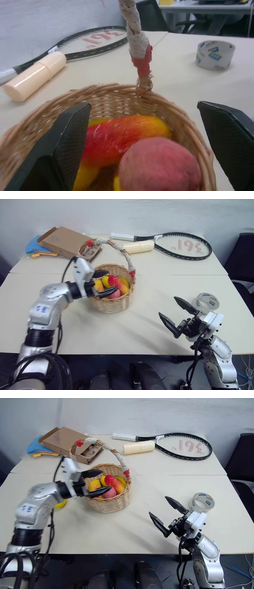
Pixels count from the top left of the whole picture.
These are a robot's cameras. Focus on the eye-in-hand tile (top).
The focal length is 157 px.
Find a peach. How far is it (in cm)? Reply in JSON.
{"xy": [158, 165], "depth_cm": 10.8}
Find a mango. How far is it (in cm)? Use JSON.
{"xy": [119, 137], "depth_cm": 15.7}
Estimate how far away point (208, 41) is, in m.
0.417
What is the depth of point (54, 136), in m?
0.063
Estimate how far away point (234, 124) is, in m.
0.068
